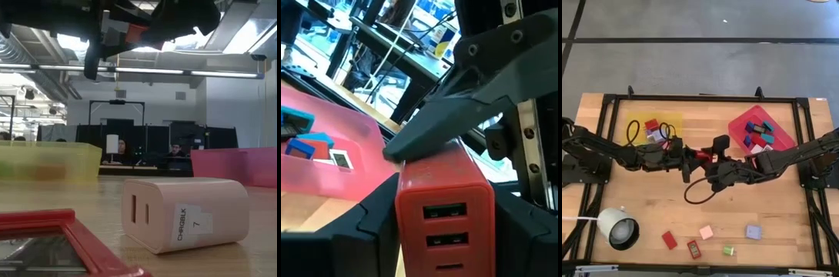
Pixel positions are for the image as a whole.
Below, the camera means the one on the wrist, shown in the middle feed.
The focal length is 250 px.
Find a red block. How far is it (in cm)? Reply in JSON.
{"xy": [444, 208], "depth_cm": 7.0}
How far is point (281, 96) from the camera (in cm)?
43.5
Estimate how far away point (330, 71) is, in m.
2.168
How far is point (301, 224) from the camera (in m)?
0.317
